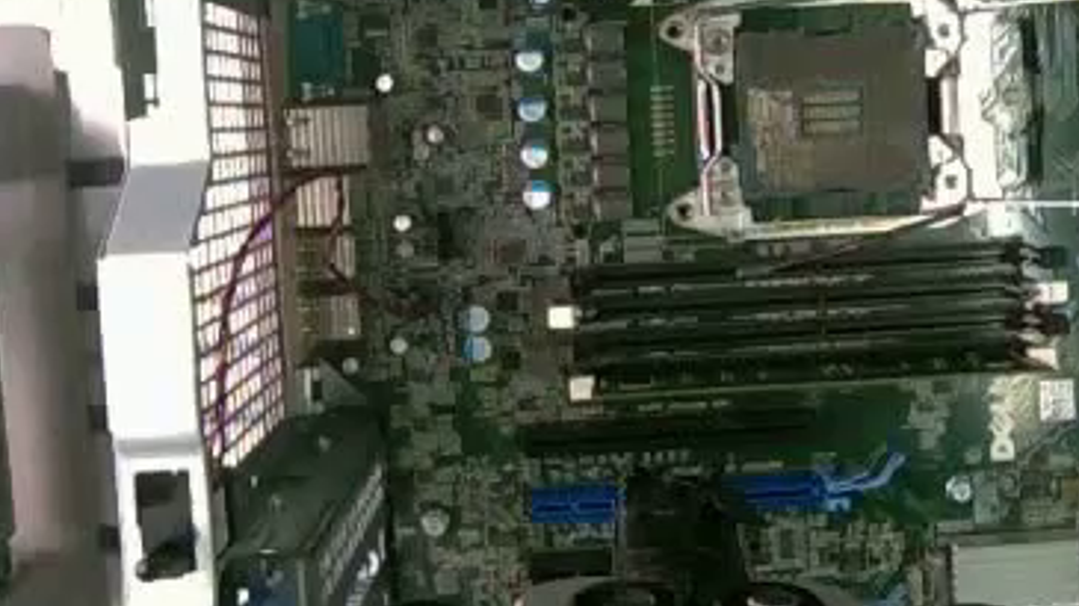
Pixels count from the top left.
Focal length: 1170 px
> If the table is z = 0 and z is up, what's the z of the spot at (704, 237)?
1.5 cm
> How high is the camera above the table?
37.4 cm
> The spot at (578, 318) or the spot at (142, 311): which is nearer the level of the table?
The spot at (578, 318)
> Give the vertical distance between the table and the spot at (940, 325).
1.5 cm
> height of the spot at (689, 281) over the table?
1.6 cm
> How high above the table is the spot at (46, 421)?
0.0 cm
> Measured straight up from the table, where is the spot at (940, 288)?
1.5 cm
